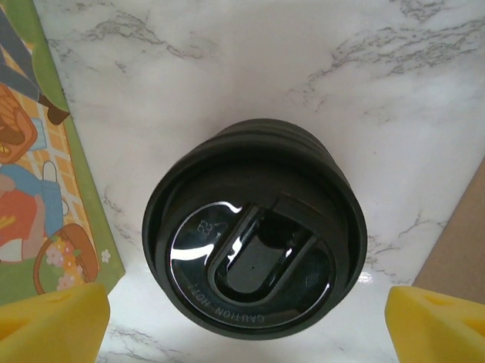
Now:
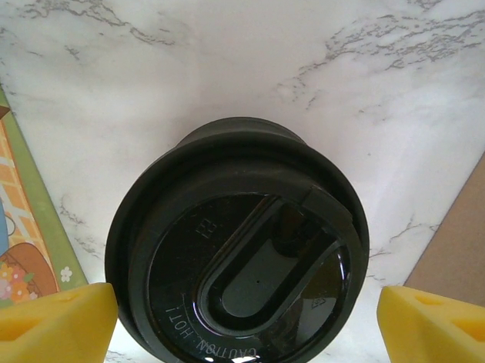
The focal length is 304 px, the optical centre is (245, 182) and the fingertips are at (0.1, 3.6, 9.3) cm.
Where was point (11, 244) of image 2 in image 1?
[65, 223]
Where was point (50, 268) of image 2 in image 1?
[93, 248]
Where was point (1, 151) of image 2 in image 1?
[61, 147]
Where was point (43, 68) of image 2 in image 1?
[97, 80]
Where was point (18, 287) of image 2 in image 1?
[69, 259]
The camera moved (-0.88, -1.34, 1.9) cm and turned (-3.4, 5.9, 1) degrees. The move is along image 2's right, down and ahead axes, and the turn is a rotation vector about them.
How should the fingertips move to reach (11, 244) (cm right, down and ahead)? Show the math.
Match in image 1: (65, 223)
Lens distortion: small
Corrected for the turn = (65, 223) rotated by (3.4, -5.9, -1) degrees = (22, 211)
Parallax in y = 211 − 244 = -33 px
Pixels from centre = 211 − 182 = 29 px
Depth = (focal length × move down − pixels from centre × move ahead) / parallax = (304 × (-1.34) − 29 × 1.9) / (-33) = (-407.36 − 55.1) / (-33) = -462.46 / (-33) = 14.0 cm
Right of the camera = (x − centre x) × depth / focal length = (11 − 245) × 14.0 / 304 = -10.8 cm
Down from the camera = (y − centre y) × depth / focal length = (244 − 182) × 14.0 / 304 = 2.9 cm
From the fingertips = (right, down, depth) − fingertips = (-10.8, 2.9, 14.0) − (0.1, 3.6, 9.3) = (-10.9, -0.7, 4.7) cm
Between the fingers? no
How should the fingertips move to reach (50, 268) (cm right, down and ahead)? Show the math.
Match in image 1: (93, 248)
Lens distortion: small
Corrected for the turn = (93, 248) rotated by (3.4, -5.9, -1) degrees = (55, 236)
Parallax in y = 236 − 268 = -32 px
Pixels from centre = 236 − 182 = 54 px
Depth = (focal length × move down − pixels from centre × move ahead) / parallax = (304 × (-1.34) − 54 × 1.9) / (-32) = (-407.36 − 102.6) / (-32) = -509.96 / (-32) = 15.9 cm
Right of the camera = (x − centre x) × depth / focal length = (50 − 245) × 15.9 / 304 = -10.2 cm
Down from the camera = (y − centre y) × depth / focal length = (268 − 182) × 15.9 / 304 = 4.5 cm
From the fingertips = (right, down, depth) − fingertips = (-10.2, 4.5, 15.9) − (0.1, 3.6, 9.3) = (-10.3, 0.9, 6.6) cm
Between the fingers? no
